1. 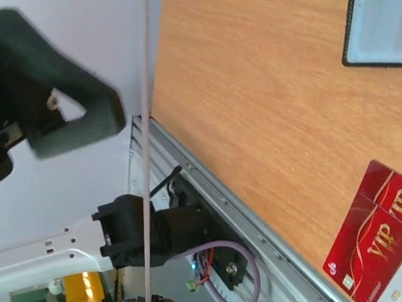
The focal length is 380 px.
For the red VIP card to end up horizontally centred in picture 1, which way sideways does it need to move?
left
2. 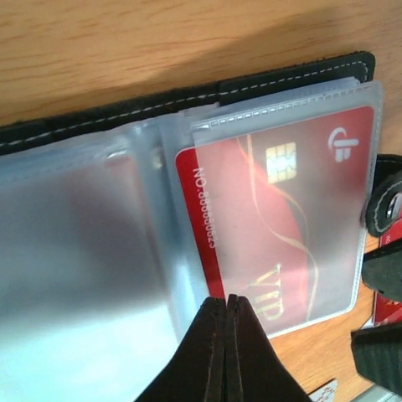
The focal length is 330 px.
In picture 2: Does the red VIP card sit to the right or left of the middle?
right
